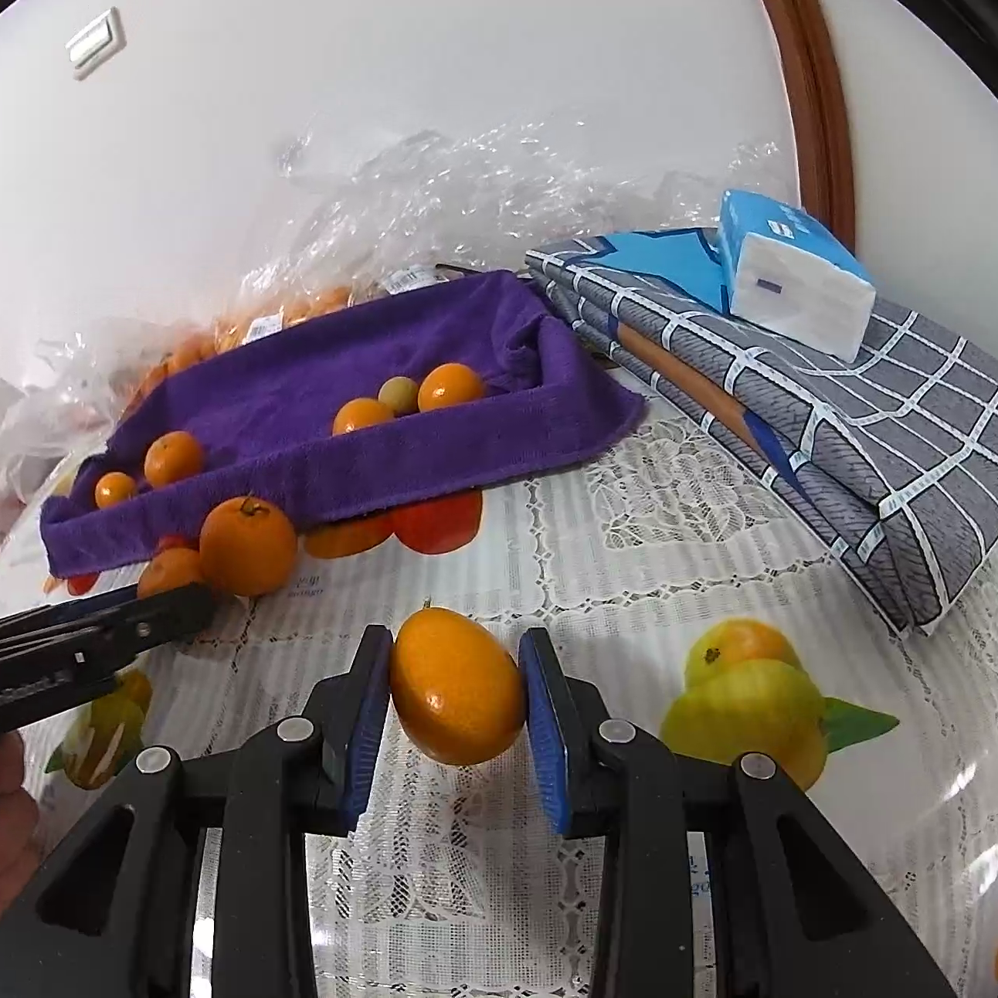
To drag the purple towel-lined tray at x=260, y=406 across to the smooth orange at x=457, y=689, does it go up or down in the image?
=> Down
Taking the smooth orange at x=457, y=689 as the fixed target, in which direction, right or left, must the purple towel-lined tray at x=260, y=406 travel within the frame?
=> Right
Is the gripper opening of 1 centimetre too narrow to fit around the smooth orange at x=457, y=689?
=> Yes
does moving the smooth orange at x=457, y=689 to the purple towel-lined tray at x=260, y=406 mean bringing it closer to the camera or farther from the camera?
=> Farther
